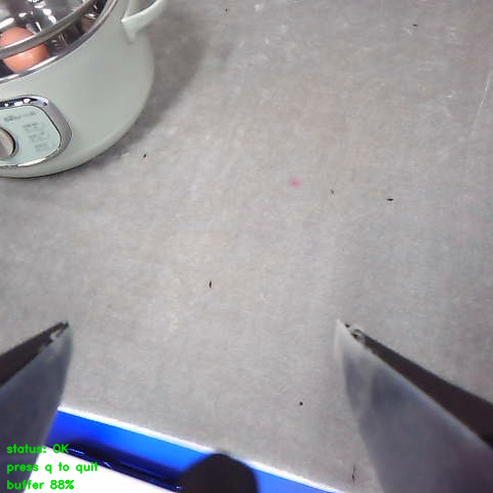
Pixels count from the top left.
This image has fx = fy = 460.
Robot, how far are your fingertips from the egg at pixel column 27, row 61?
31.8 cm.

